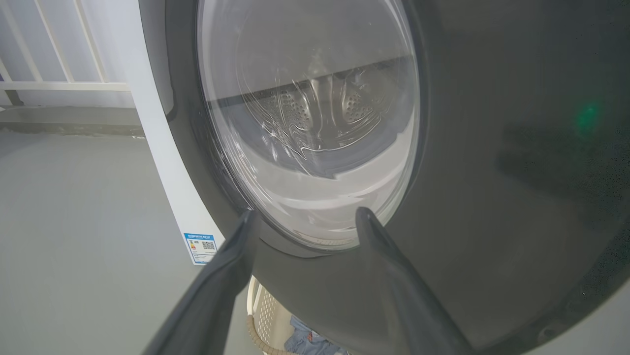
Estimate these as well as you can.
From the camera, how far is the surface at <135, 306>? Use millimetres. That's 514mm.
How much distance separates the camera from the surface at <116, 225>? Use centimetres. The camera is 70.9cm from the surface at <116, 225>.
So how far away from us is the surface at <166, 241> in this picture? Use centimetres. Estimated at 67.1cm.
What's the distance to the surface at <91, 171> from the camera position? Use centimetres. 93.6cm from the camera.
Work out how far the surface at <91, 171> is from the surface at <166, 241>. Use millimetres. roughly 578mm
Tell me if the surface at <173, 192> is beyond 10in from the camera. Yes
